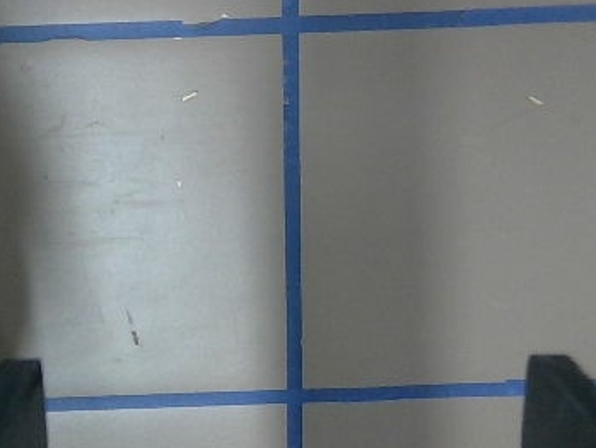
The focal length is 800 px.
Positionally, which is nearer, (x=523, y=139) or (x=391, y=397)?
(x=523, y=139)

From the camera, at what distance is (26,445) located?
13.0cm

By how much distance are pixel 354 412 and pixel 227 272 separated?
125 millimetres

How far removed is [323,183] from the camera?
485mm

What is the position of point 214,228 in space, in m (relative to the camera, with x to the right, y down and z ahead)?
(-0.051, 0.003, 0.485)

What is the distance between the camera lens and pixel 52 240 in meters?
0.477

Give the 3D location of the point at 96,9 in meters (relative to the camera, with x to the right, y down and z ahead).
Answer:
(-0.115, -0.123, 0.444)

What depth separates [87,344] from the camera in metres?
0.497

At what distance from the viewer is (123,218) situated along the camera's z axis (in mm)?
478

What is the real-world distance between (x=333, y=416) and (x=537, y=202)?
0.185m

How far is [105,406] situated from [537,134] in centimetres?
31.6

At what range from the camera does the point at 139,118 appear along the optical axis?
463mm

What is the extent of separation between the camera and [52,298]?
1.597ft

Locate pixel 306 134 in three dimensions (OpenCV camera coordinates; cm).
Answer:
(0.5, -5.3, 47.6)

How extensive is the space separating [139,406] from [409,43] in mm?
280

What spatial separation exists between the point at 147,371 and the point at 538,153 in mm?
276

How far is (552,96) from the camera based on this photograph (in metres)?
0.484

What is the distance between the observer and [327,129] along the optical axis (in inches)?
18.74

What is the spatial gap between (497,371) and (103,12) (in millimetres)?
331

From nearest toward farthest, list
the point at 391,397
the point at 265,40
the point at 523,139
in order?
the point at 265,40 → the point at 523,139 → the point at 391,397

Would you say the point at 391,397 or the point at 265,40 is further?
the point at 391,397

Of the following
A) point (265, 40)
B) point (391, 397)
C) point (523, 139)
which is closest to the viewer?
point (265, 40)
